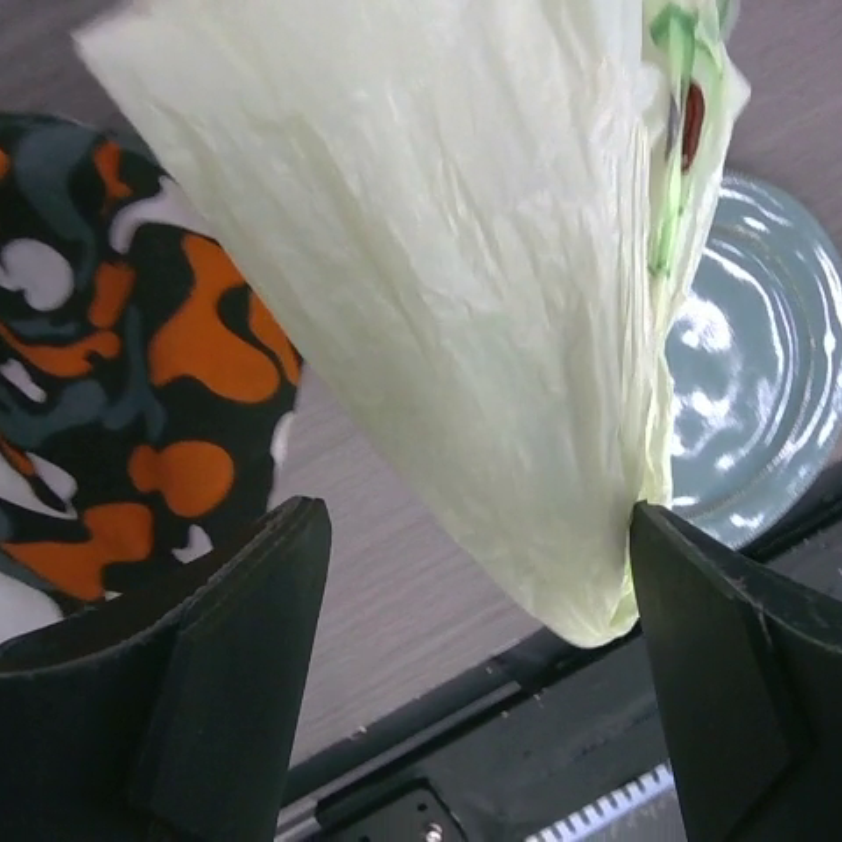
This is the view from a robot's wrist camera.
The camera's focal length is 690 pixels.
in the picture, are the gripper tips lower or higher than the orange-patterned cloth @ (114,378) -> Lower.
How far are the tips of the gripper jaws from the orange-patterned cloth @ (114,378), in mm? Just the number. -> 171
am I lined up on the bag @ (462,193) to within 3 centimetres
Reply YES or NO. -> NO.
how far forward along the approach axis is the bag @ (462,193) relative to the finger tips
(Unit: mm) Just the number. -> 31
